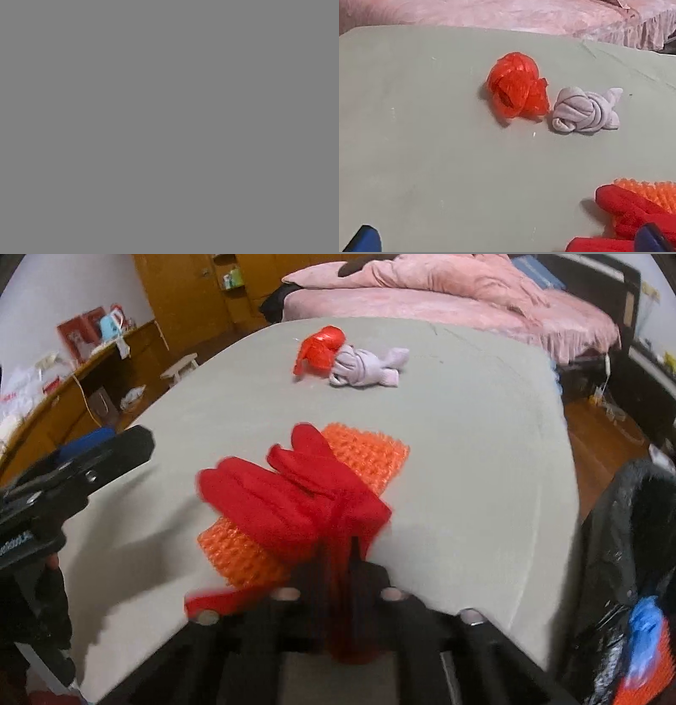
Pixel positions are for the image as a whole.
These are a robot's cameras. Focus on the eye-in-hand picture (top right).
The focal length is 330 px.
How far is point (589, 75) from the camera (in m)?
0.401
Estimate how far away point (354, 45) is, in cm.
44.2
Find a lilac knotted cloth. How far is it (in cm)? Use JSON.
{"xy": [585, 109], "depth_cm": 28.5}
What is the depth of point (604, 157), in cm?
27.4
